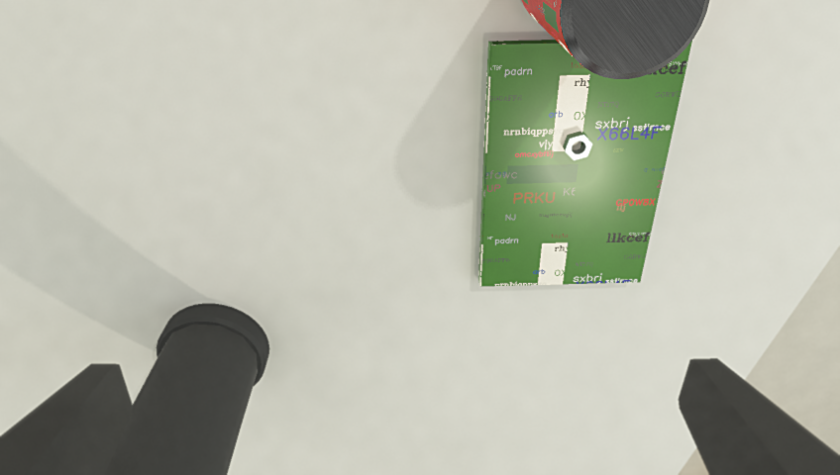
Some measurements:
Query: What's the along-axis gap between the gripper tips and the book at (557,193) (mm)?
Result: 300 mm
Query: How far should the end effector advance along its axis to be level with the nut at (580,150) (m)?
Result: 0.295 m
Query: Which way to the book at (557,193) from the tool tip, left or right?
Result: right
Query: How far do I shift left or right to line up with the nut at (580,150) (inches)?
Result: right by 4.7 in
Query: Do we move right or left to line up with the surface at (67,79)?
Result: left
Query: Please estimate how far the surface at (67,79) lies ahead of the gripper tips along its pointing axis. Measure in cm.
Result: 30.9 cm
